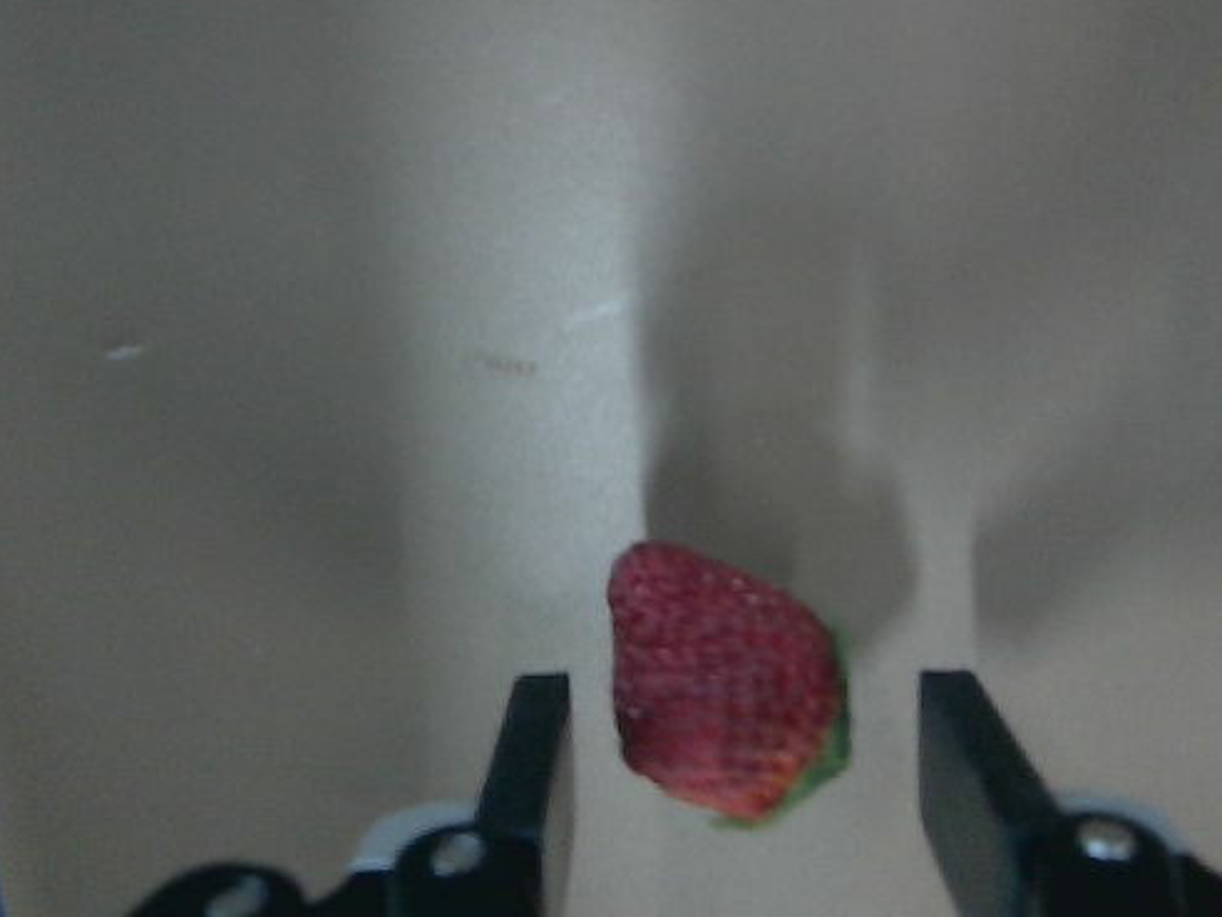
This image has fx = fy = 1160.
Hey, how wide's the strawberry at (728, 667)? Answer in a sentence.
The strawberry at (728, 667) is roughly 3 cm across.
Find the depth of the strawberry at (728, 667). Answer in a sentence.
The estimated depth of the strawberry at (728, 667) from the camera is 15 cm.
